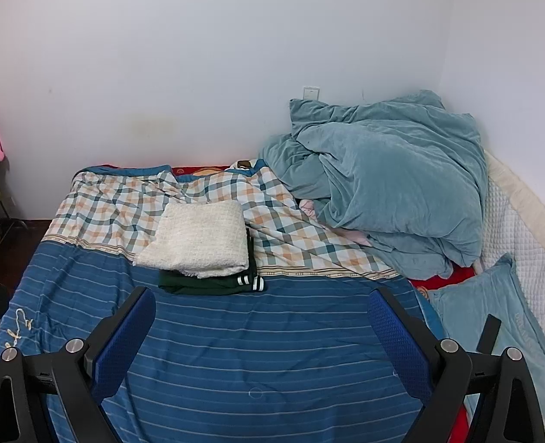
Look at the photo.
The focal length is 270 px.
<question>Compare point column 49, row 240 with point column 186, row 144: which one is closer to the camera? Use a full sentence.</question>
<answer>Out of point column 49, row 240 and point column 186, row 144, closest to the camera is point column 49, row 240.</answer>
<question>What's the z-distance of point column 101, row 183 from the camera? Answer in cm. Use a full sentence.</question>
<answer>From where the picture was taken, point column 101, row 183 is about 109.3 centimetres away.</answer>
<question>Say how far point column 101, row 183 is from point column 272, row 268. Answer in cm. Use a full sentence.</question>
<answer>Point column 101, row 183 and point column 272, row 268 are 92.4 centimetres apart.</answer>
